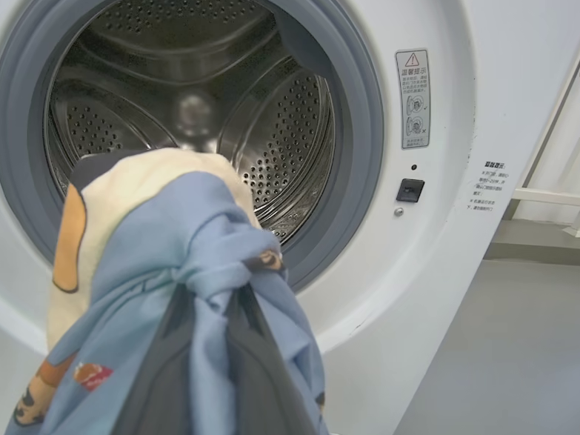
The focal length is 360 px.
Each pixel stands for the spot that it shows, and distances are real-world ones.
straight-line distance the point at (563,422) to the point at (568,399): 8 cm.
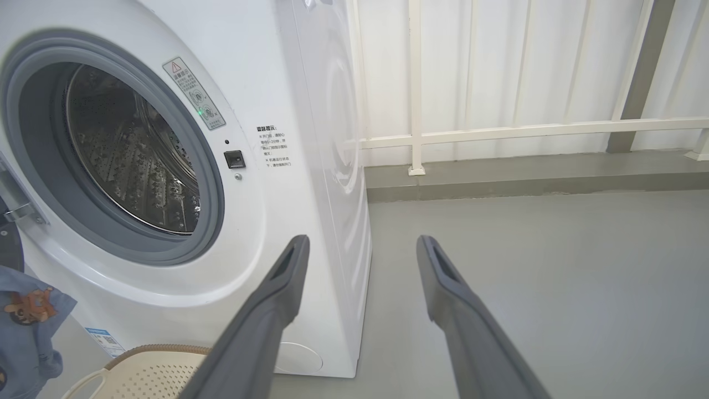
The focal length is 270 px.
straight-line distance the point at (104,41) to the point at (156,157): 41 cm.
